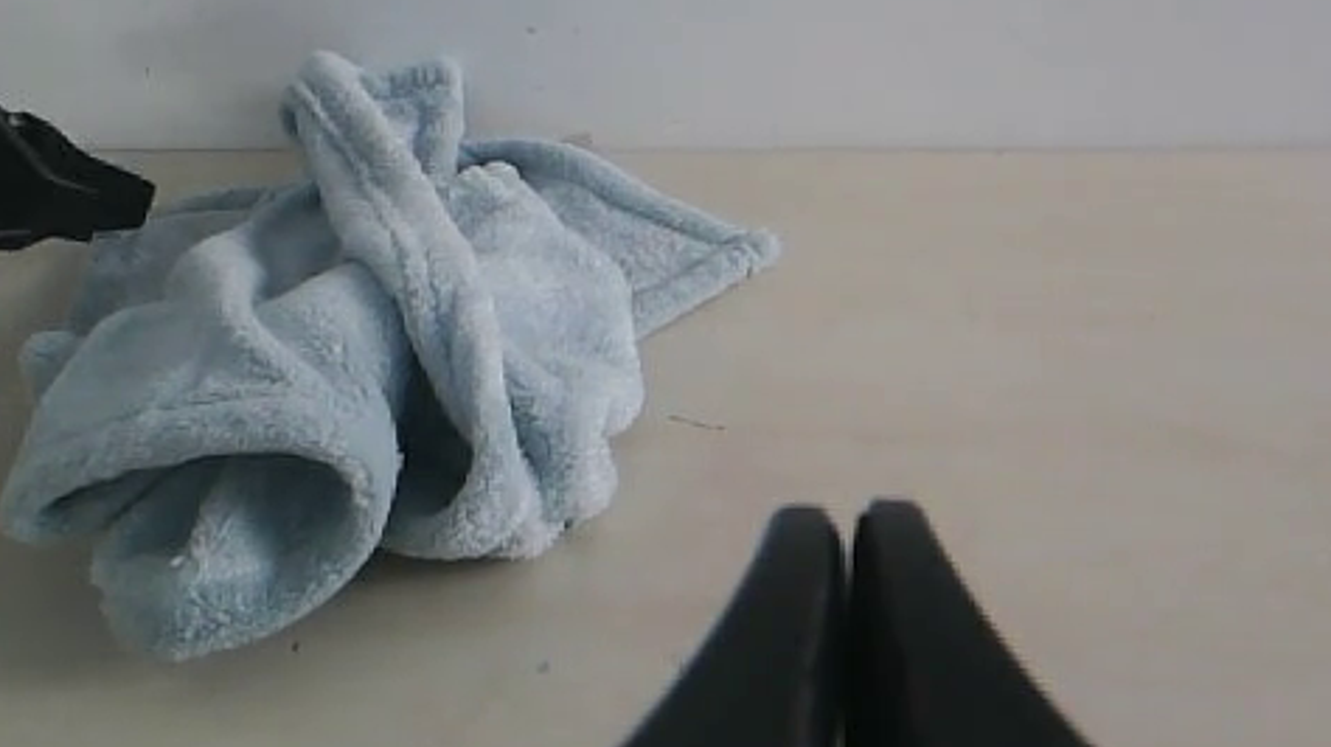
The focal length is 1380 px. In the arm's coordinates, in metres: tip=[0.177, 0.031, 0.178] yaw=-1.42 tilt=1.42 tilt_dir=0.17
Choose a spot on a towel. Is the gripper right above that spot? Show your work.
Towel: pixel (341, 363)
Spot straight below the gripper: below the image
Offset right in the image ≈ -0.148 m
Offset up in the image ≈ 0.227 m
Image right, in the arm's axes = (cos(yaw), sin(yaw)) = (cos(-1.42), sin(-1.42)) = (0.150, -0.989)
Image up, in the arm's axes = (-sin(yaw), cos(yaw)) = (0.989, 0.150)
Move = offset right * image right + offset up * image up = -0.148 * (0.150, -0.989) + 0.227 * (0.989, 0.150) = (0.202, 0.180) m
Target = tip + move = (0.177, 0.031) + (0.202, 0.180) = (0.379, 0.211) m
Length of the move = sqrt(0.202^2 + 0.180^2) = 0.271 m
Lined up (within 0.02 m)? 0.271 >= 0.02, so no
